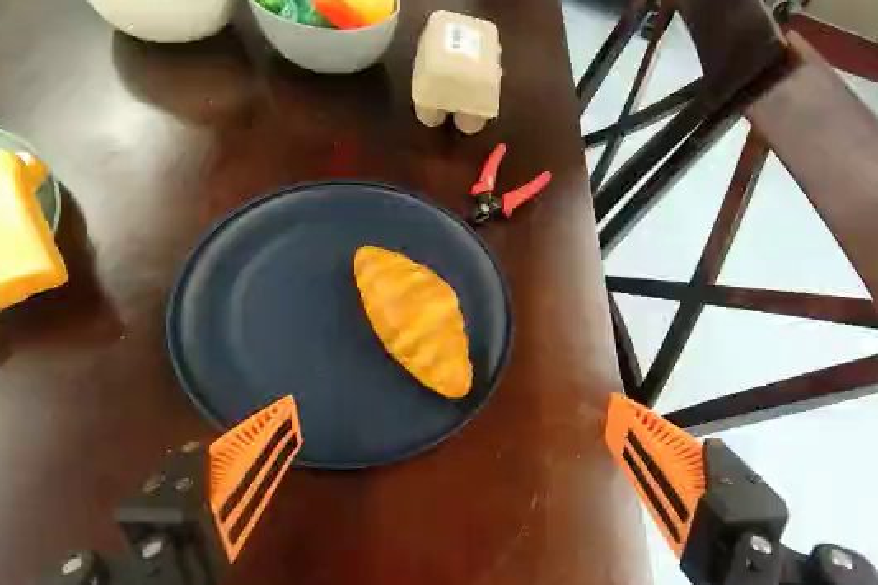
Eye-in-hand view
camera depth of the egg carton @ (x=460, y=70) ... 0.408 m.
distance between the green-rimmed plate @ (x=46, y=195) and the golden croissant @ (x=414, y=322) ... 0.317 m.
width (the golden croissant @ (x=414, y=322)) ... 0.066 m.
the golden croissant @ (x=414, y=322) real-world length ... 0.120 m.
